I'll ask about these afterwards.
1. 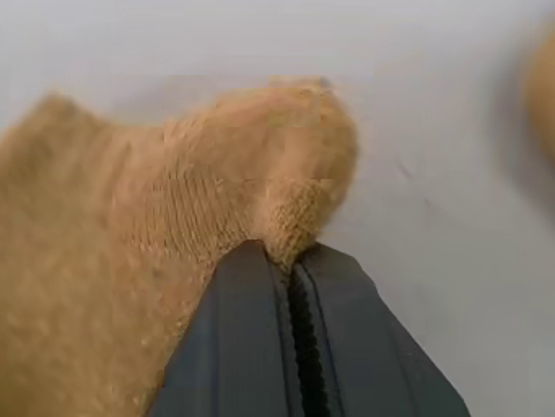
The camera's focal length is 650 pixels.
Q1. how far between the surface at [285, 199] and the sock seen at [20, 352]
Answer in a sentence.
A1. The segment joining the surface at [285, 199] and the sock seen at [20, 352] has a length of 5.0 centimetres.

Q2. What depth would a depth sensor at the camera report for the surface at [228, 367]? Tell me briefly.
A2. The depth of the surface at [228, 367] is 6.5 centimetres.

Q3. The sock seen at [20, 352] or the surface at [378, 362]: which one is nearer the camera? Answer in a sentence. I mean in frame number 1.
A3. The nearer to the camera, of the sock seen at [20, 352] and the surface at [378, 362], is the surface at [378, 362].

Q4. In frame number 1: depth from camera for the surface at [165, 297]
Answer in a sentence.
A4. The photo places the surface at [165, 297] at a depth of 10.0 centimetres.

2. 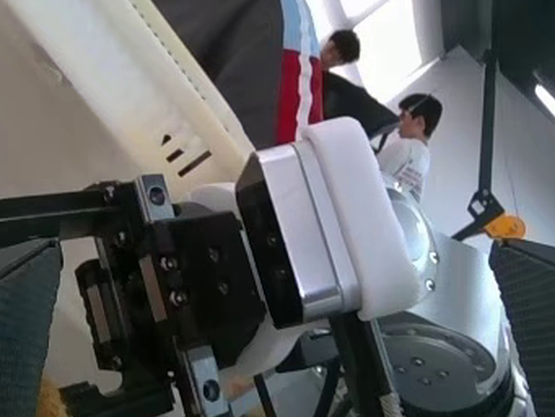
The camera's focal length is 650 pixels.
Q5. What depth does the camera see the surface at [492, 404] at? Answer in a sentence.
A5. Seen from the camera, the surface at [492, 404] lies at a depth of 29.2 centimetres.

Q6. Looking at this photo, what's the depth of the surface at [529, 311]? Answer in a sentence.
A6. The estimated depth of the surface at [529, 311] from the camera is 9.8 centimetres.

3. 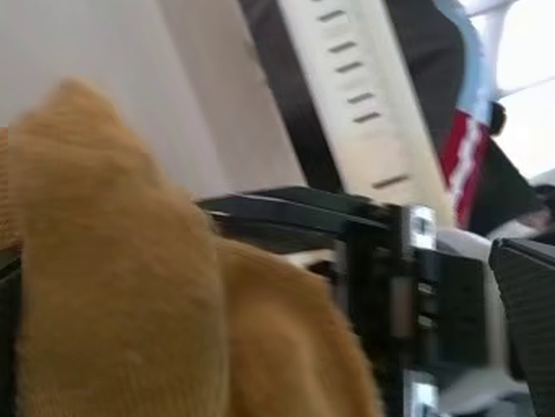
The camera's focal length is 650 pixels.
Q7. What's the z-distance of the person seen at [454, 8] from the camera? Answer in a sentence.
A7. The person seen at [454, 8] has a depth from the camera of 94.3 centimetres.

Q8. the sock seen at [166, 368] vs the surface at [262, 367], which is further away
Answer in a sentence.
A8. Comparing how far the sock seen at [166, 368] and the surface at [262, 367] are from the camera, the farther is the surface at [262, 367].

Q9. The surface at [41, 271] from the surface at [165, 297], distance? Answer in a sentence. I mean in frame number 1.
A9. distance from the surface at [41, 271] to the surface at [165, 297] is roughly 2.6 centimetres

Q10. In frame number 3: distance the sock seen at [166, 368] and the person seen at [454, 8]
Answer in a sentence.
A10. distance from the sock seen at [166, 368] to the person seen at [454, 8] is roughly 95.3 centimetres

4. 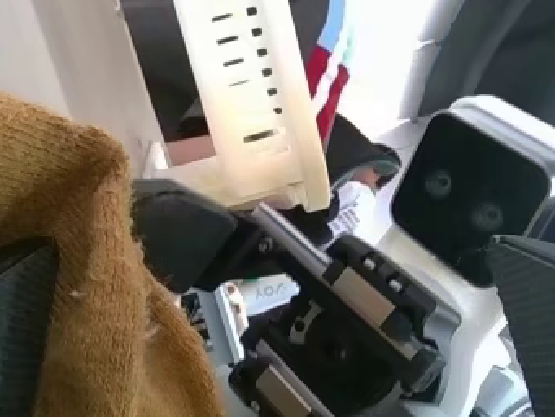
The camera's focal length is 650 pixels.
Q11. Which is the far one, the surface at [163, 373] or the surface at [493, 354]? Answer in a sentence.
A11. Out of the surface at [163, 373] and the surface at [493, 354], the one further from the camera is the surface at [493, 354].

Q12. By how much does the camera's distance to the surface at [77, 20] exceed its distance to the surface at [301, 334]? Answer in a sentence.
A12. Along the optical axis, the surface at [77, 20] is offset behind the surface at [301, 334] by 14.2 centimetres.

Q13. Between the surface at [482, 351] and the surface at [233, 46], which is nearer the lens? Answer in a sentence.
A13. Comparing the surface at [233, 46] and the surface at [482, 351], the smaller distance from the camera belongs to the surface at [482, 351].

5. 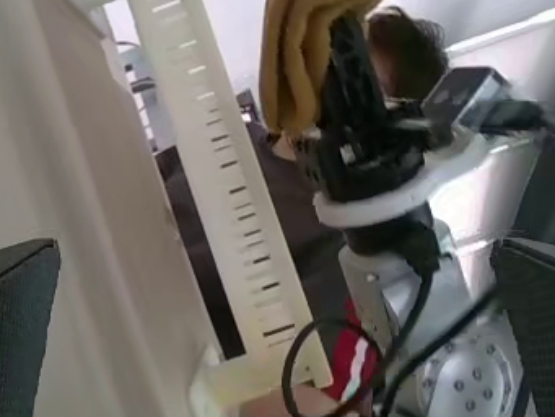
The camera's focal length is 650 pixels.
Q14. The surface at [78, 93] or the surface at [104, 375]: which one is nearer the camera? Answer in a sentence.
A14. Comparing how far the surface at [78, 93] and the surface at [104, 375] are from the camera, the nearer is the surface at [104, 375].

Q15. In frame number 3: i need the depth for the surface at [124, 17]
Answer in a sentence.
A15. Judging by eye, the surface at [124, 17] is 24.5 centimetres from the camera.

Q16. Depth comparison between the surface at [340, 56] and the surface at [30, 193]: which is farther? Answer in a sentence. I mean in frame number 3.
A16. Of the surface at [340, 56] and the surface at [30, 193], the more remote from the camera is the surface at [340, 56].

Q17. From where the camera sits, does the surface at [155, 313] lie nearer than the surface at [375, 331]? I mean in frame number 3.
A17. yep

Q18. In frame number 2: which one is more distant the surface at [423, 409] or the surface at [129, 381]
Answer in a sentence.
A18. Looking at the surface at [423, 409] and the surface at [129, 381], the one further back is the surface at [423, 409].

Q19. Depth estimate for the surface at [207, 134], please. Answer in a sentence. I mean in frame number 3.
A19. Seen from the camera, the surface at [207, 134] lies at a depth of 31.2 centimetres.

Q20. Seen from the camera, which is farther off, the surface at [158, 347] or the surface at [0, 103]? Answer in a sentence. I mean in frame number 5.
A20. Of the surface at [158, 347] and the surface at [0, 103], the more distant from the viewpoint is the surface at [158, 347].

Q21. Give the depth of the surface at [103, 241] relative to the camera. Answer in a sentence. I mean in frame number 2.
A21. The z-distance from the camera to the surface at [103, 241] is 19.8 centimetres.

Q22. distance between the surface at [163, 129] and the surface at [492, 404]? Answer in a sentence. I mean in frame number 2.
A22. The real-world distance between the surface at [163, 129] and the surface at [492, 404] is approximately 19.5 centimetres.

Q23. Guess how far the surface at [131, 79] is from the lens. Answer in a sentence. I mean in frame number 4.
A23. The distance between the lens and the surface at [131, 79] is 48.9 centimetres.

